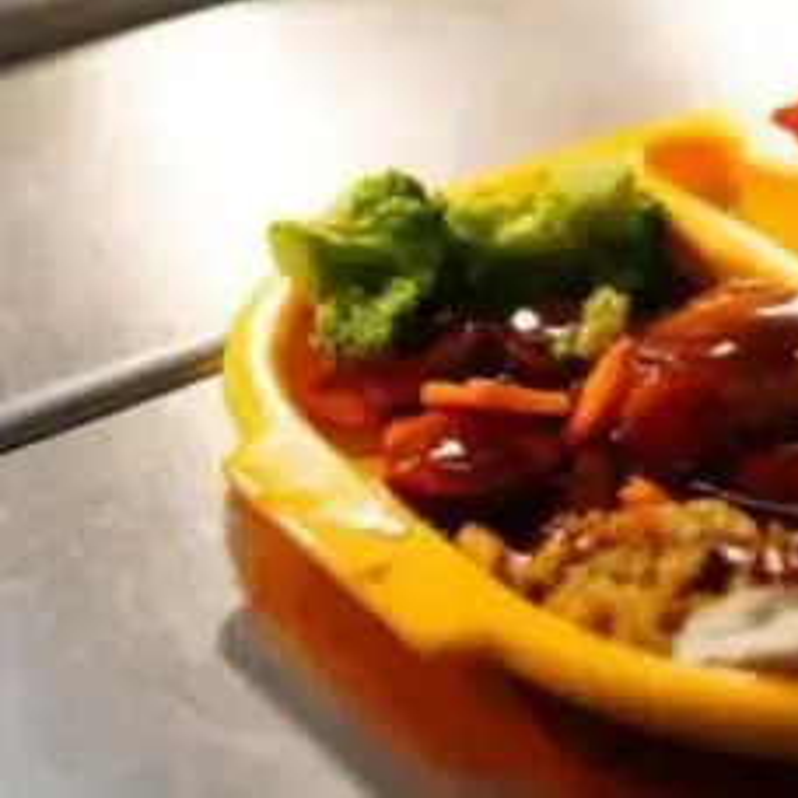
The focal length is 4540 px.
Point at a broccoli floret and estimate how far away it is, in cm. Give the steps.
Position in the image: (558, 232)
Edge pixels: (456, 236), (663, 232)
Size in pixels = sqrt((663 - 456)**2 + (236 - 232)**2) = 207 px
Actual size ~ 5.2 cm
Depth = focal length * actual size / size in pixels = 4540 * 5.2 / 207 = 114.0 cm
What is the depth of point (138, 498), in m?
1.130
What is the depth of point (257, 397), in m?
1.098
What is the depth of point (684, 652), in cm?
99.5
